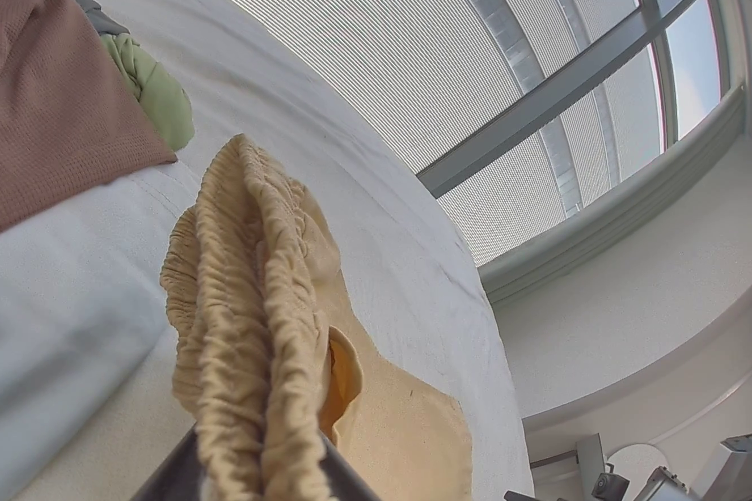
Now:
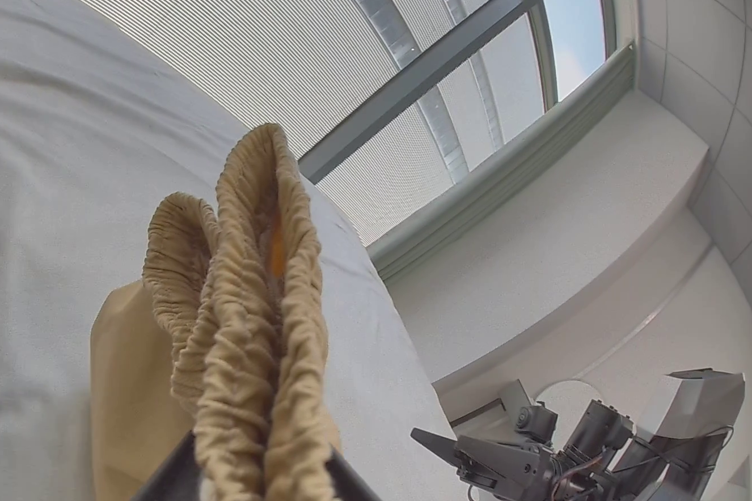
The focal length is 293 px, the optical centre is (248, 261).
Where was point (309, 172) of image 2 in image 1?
[429, 187]
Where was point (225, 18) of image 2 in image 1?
[362, 28]
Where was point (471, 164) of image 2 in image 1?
[586, 197]
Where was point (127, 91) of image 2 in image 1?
[296, 99]
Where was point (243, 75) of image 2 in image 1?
[376, 85]
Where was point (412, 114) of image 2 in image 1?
[532, 139]
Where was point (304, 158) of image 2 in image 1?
[423, 173]
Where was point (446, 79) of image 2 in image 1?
[571, 107]
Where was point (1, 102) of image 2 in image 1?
[219, 102]
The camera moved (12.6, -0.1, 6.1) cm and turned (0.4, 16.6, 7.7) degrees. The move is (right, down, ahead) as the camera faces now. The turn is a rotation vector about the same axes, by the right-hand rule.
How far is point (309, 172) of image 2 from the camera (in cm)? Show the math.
Match in image 1: (429, 187)
Lens distortion: too large to triangulate
Depth by eye ≈ 138.4 cm
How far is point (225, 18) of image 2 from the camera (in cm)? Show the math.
Match in image 1: (362, 28)
Lens distortion: too large to triangulate
Depth by eye ≈ 89.9 cm
